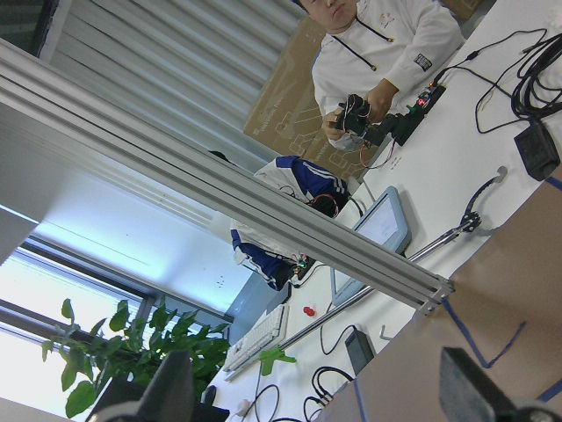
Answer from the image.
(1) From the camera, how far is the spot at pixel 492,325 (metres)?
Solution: 0.557 m.
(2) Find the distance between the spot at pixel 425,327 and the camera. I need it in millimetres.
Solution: 664 mm.
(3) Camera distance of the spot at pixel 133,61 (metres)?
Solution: 3.209 m.
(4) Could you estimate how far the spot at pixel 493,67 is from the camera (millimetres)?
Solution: 974 mm.
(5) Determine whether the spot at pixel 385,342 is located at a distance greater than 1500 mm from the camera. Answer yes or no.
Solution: No.
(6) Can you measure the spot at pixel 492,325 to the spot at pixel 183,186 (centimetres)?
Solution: 45.8 cm.
